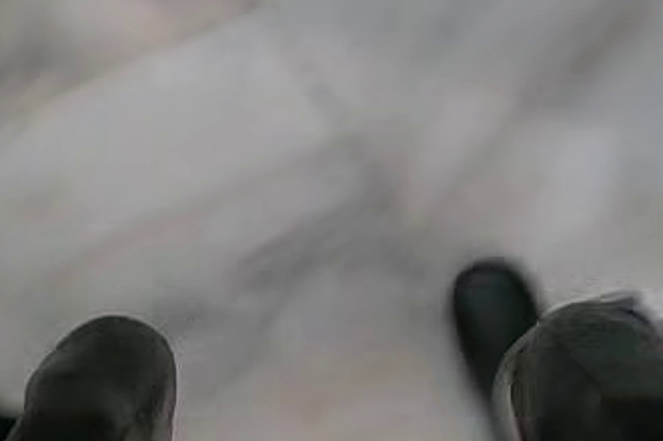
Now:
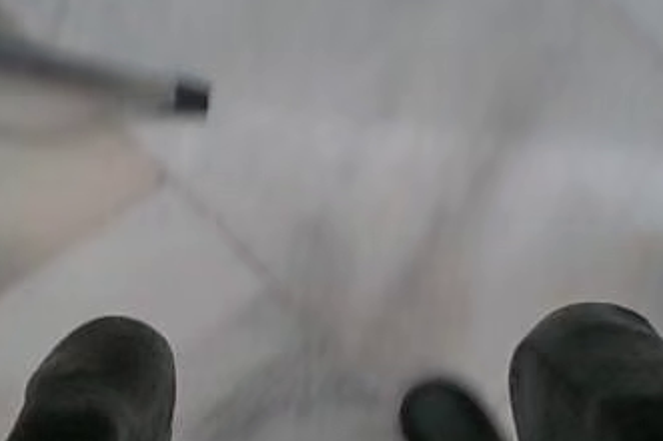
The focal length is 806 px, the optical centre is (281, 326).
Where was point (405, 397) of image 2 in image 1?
[460, 273]
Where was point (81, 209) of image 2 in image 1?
[169, 17]
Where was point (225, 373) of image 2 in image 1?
[278, 215]
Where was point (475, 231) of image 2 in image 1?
[562, 121]
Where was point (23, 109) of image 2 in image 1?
out of view
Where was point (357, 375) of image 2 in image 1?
[410, 245]
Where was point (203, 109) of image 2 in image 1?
out of view
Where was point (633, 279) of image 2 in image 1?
out of view
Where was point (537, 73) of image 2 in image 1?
out of view
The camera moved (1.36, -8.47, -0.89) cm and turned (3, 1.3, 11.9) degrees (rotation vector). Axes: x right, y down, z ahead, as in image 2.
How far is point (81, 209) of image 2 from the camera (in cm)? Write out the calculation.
Match in image 1: (169, 17)
Lens distortion: small
Without the rotation = (169, 17) rotated by (-3, -1.3, -11.9) degrees = (96, 94)
Disparity in y = 94 - 209 = -115 px
Pixels from centre = 94 - 326 = -232 px
Depth = (focal length · move down - pixels from centre · move ahead) / disparity = (806 · (-8.47) - (-232) · (-0.89)) / (-115) = (-6826.82 - 206.48) / (-115) = -7033.3 / (-115) = 61.2 cm
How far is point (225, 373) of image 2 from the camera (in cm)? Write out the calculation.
Match in image 1: (278, 215)
Lens distortion: small
Without the rotation = (278, 215) rotated by (-3, -1.3, -11.9) degrees = (242, 262)
Disparity in y = 262 - 373 = -111 px
Pixels from centre = 262 - 326 = -64 px
Depth = (focal length · move down - pixels from centre · move ahead) / disparity = (806 · (-8.47) - (-64) · (-0.89)) / (-111) = (-6826.82 - 56.96) / (-111) = -6883.78 / (-111) = 62.0 cm
